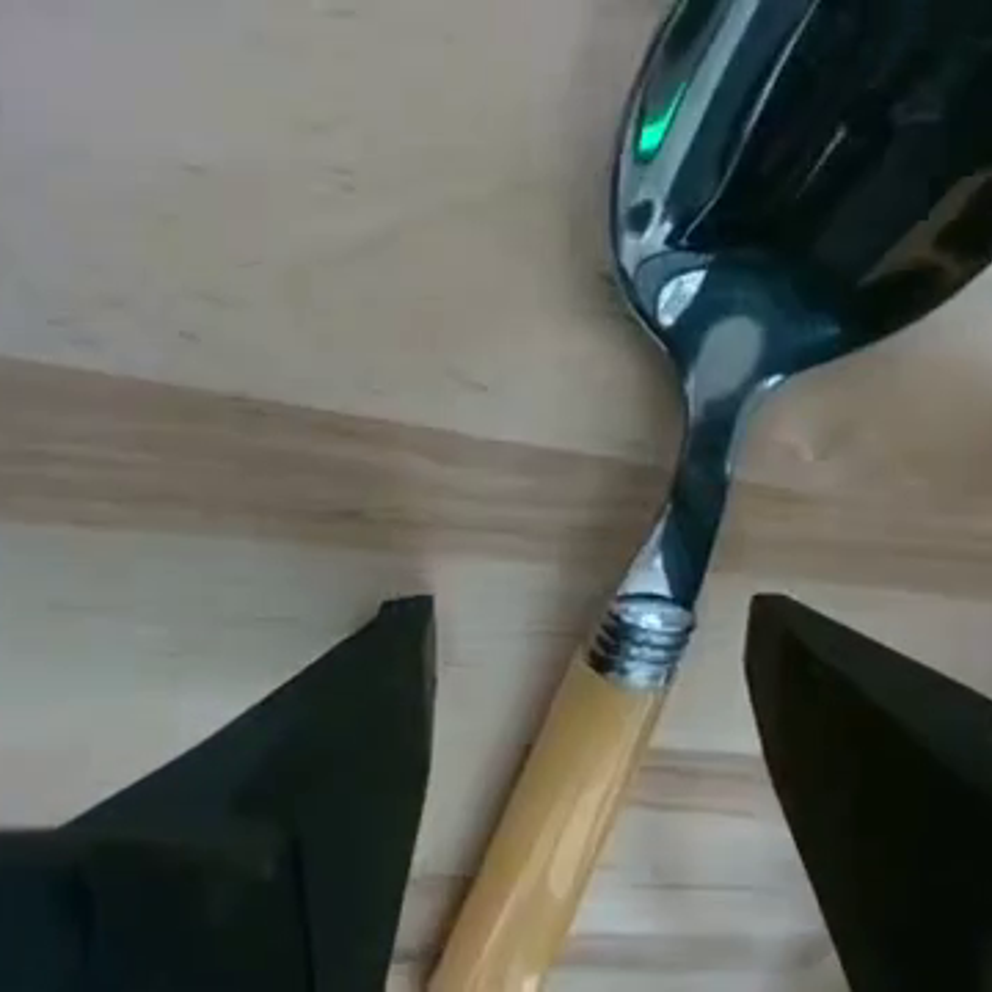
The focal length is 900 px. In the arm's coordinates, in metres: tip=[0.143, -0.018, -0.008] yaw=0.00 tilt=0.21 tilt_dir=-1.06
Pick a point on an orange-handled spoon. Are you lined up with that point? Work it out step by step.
Orange-handled spoon: at (684, 524)
Spot straight below the gripper: (612, 639)
Error right in the image ≈ 0.007 m
Error up in the image ≈ 0.017 m
Image right, in the arm's axes = (cos(yaw), sin(yaw)) = (cos(0.00), sin(0.00)) = (1.000, 0.000)
Image up, in the arm's axes = (-sin(yaw), cos(yaw)) = (0.000, 1.000)
Move = error right * image right + error up * image up = 0.007 * (1.000, 0.000) + 0.017 * (0.000, 1.000) = (0.007, 0.017) m
Goal = tip + move = (0.143, -0.018) + (0.007, 0.017) = (0.150, -0.001) m
Distance to move = sqrt(0.007^2 + 0.017^2) = 0.018 m
Lined up (within 0.02 m)? 0.018 < 0.02, so yes
